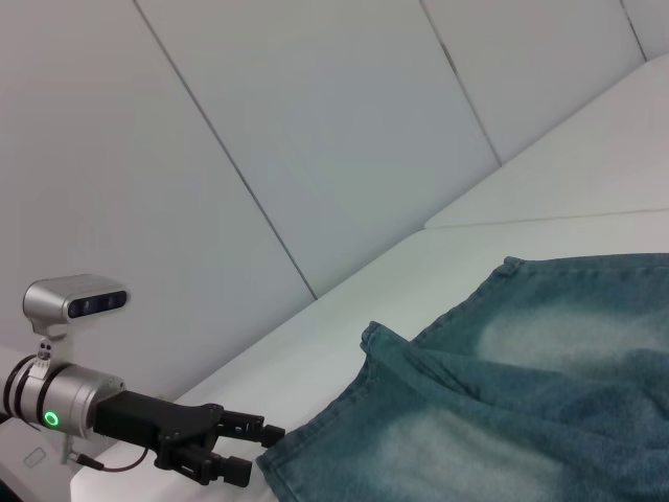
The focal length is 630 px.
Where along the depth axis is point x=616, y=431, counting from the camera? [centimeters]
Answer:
33.5 cm
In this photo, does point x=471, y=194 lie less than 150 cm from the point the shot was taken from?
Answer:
yep
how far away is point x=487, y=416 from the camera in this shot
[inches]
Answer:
15.5 in
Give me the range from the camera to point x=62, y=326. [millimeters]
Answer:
535 mm
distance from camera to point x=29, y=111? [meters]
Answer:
0.799 m
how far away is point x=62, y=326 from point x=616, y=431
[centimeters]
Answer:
42.8 cm
